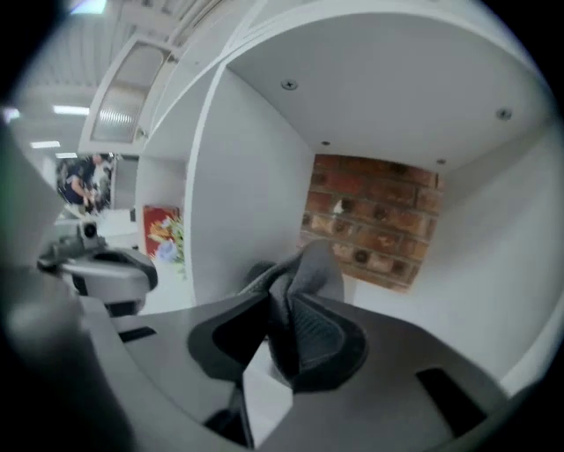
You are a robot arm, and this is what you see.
How far is the surface at (259, 253) located from the surface at (263, 239)?
~2.1 cm

which of the surface at (263, 260) and the surface at (218, 178) does the camera see from farther away
the surface at (263, 260)

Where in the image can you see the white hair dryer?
white hair dryer not found

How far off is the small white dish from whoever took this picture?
not visible

Say the depth of the brick wall.
~27.6 cm

